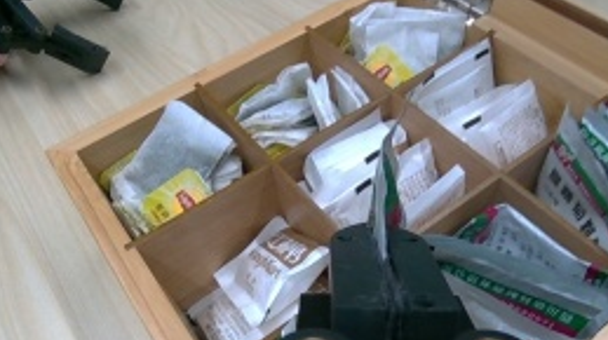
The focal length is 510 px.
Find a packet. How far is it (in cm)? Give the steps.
Location: (275, 270)
Endpoints: (237, 304), (307, 238)
Apparent size = √((307 − 237)² + (304 − 238)²) = 96 px
True size ≈ 4.3 cm
Distance from the camera = focal length × true size / apparent size = 510 × 4.3 / 96 = 22.8 cm
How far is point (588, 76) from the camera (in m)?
0.242
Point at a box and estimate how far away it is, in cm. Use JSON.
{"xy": [562, 50], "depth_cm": 25.0}
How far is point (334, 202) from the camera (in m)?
0.231
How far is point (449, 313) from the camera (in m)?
0.077
